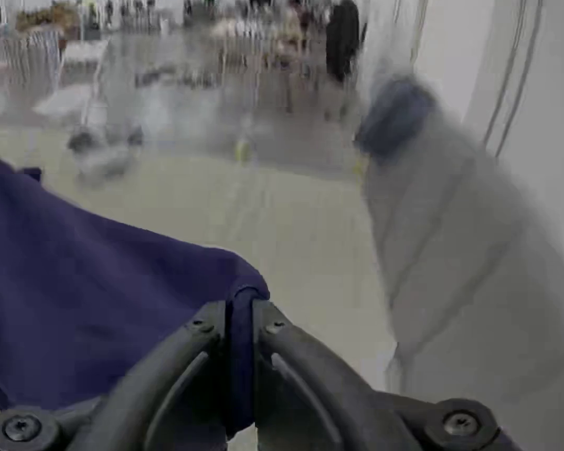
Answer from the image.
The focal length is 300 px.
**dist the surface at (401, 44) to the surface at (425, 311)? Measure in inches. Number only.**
93.2

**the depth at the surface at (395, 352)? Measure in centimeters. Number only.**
50.3

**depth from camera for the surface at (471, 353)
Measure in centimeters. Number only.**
31.4

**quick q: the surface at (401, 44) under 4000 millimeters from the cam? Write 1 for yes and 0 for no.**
1

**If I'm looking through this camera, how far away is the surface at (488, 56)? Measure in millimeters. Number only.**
1121

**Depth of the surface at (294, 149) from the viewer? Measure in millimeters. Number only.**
2362

